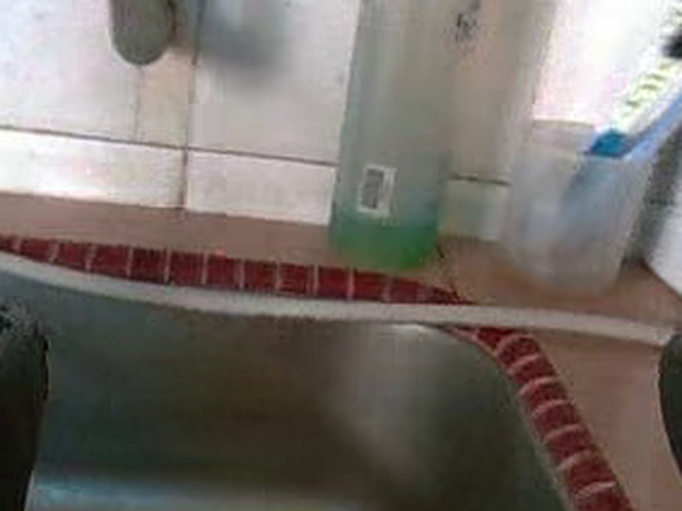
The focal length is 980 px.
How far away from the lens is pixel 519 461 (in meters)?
0.43

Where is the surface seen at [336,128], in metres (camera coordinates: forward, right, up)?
(0.565, -0.004, 0.074)

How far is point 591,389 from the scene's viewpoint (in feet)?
1.48

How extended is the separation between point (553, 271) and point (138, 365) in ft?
0.74

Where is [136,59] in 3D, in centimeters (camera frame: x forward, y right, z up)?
(46.5, -10.0, 9.6)

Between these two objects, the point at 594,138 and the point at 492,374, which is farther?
the point at 594,138

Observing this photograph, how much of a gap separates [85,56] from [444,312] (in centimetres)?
24.3

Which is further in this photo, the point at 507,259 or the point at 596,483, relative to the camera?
the point at 507,259

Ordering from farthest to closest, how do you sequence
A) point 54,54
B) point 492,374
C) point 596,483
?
point 54,54, point 492,374, point 596,483

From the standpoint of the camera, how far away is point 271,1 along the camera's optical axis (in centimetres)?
53.3

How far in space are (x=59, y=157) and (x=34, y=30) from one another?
7.4cm

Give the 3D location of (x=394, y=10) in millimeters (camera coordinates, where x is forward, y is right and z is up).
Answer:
(482, 25, 121)

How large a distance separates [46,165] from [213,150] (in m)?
0.10

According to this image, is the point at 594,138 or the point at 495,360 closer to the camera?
the point at 495,360

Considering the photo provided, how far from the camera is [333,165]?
0.57 m

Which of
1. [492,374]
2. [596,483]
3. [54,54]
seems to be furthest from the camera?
[54,54]

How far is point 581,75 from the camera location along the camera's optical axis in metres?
0.56

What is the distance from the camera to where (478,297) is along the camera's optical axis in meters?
0.52

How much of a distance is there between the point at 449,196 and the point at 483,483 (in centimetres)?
18.7

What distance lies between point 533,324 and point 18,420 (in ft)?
1.38

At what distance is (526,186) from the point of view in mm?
527

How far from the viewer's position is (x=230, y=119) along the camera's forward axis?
556mm

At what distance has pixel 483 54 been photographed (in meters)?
0.55
